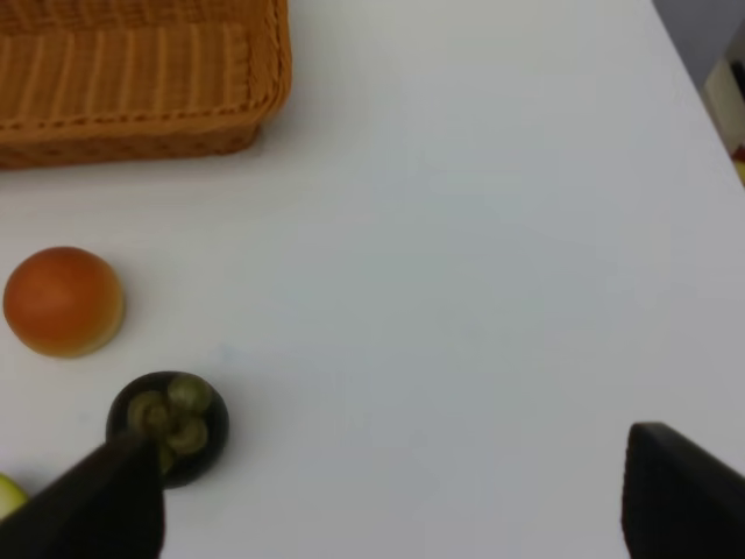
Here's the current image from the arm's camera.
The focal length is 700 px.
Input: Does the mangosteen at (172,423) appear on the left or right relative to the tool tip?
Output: Left
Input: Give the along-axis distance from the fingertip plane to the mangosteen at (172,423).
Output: 8.1 inches
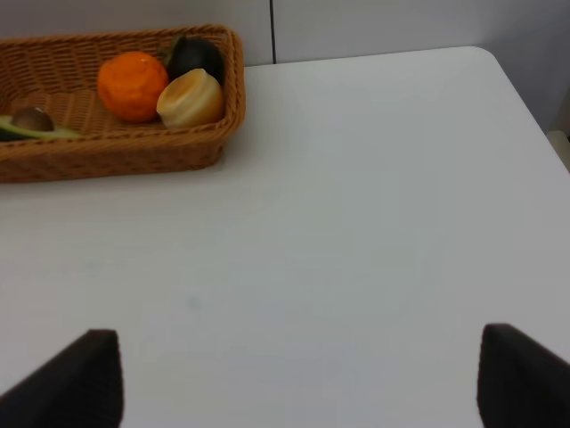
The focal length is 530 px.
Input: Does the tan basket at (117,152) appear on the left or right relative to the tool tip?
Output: Left
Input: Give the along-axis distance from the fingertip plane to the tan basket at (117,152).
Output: 14.6 inches
